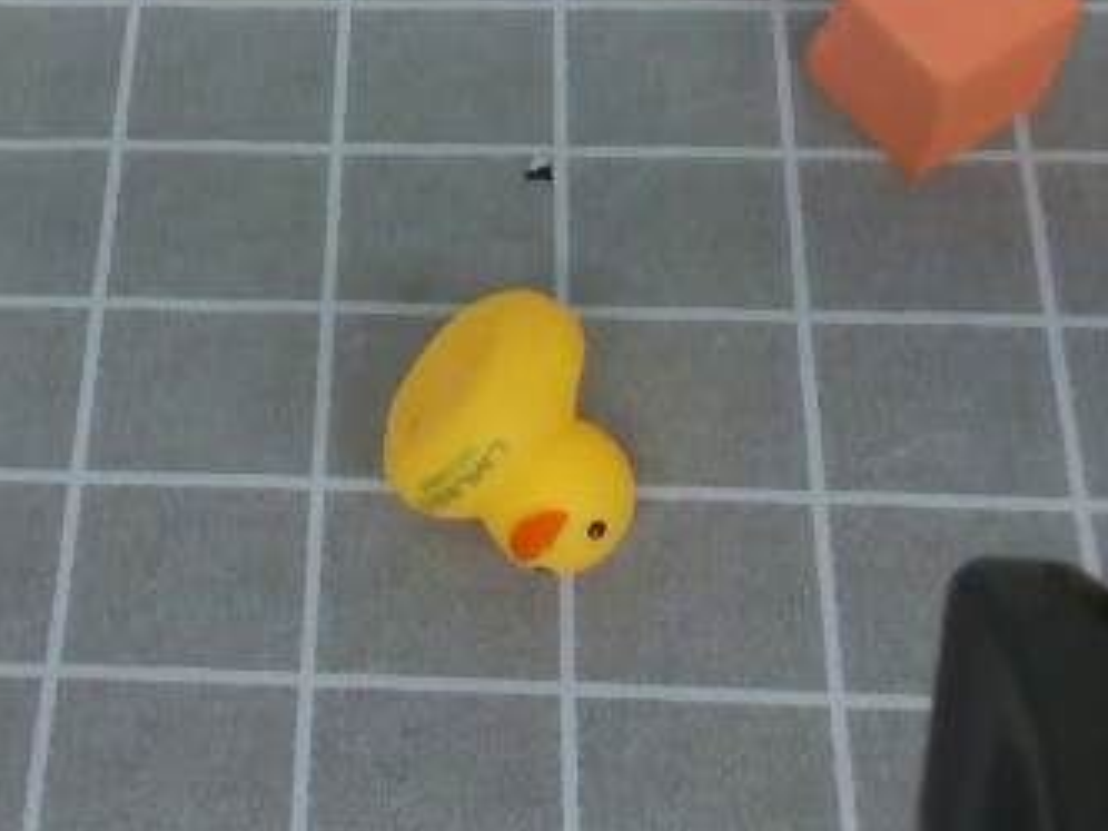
- If the photo is rotated 180 degrees, on which side of the orange cube at <942, 41> does the yellow duck appear, left or right?
= right
- Rotate this image 180 degrees: would the orange cube at <942, 41> then appear higher than the yellow duck?
= no
- If the orange cube at <942, 41> were mistakenly moved to exactly where the yellow duck is, would it shift to the left or right?
= left
